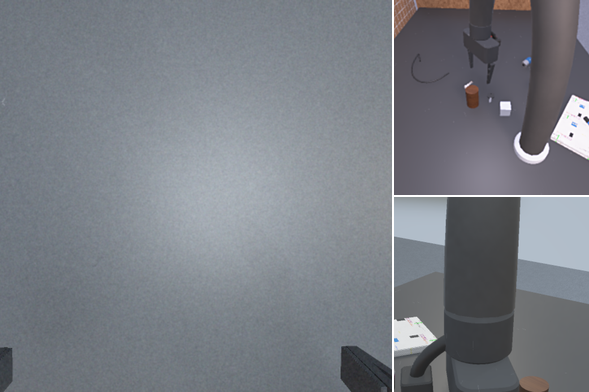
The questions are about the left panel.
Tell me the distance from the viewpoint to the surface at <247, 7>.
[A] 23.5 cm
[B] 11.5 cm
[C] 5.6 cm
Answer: [B]
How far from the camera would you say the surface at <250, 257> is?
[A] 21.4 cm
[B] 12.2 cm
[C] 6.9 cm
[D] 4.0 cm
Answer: [B]
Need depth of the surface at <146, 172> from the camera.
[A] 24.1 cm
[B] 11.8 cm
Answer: [B]
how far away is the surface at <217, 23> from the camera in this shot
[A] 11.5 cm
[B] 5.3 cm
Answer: [A]
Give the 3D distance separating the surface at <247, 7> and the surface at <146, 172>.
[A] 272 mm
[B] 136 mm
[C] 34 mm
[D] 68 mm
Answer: [D]
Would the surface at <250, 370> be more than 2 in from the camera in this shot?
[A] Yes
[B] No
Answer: [A]
